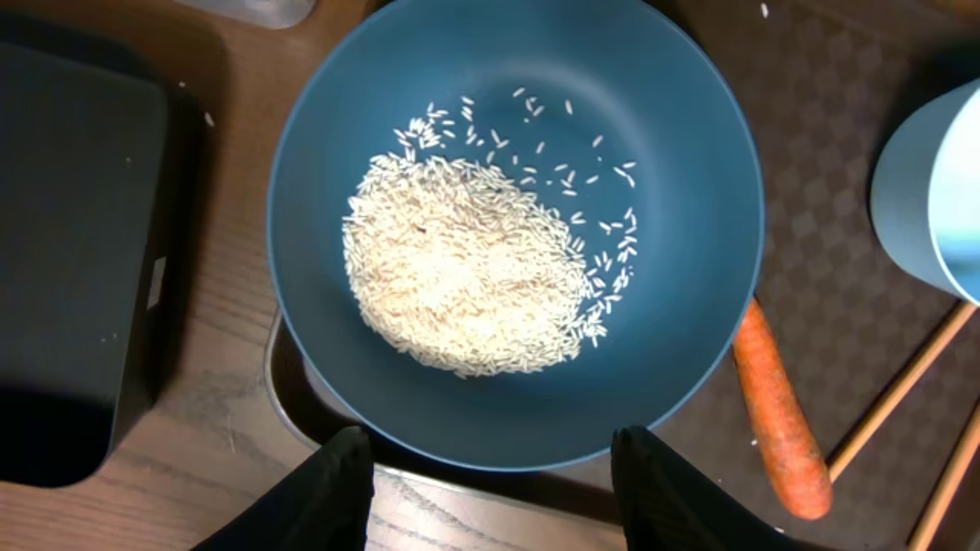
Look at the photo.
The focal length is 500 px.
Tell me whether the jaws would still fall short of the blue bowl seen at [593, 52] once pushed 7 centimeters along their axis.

Yes.

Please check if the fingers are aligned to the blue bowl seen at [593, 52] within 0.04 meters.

No.

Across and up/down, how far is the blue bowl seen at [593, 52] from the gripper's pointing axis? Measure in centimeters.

Move the gripper 4.4 centimeters to the right and 6.5 centimeters up.

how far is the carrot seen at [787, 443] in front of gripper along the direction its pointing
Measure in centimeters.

Around 11.7 centimeters to go.

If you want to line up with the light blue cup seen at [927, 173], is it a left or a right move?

I'd say right.

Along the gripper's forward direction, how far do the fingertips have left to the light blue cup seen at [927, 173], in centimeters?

14.1 centimeters from the fingertips.

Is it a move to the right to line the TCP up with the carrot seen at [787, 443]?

Yes.

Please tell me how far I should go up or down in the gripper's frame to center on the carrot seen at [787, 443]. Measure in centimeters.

For the arm to point straight at the carrot seen at [787, 443], its up/down shift in the end effector's frame is 11.4 centimeters down.

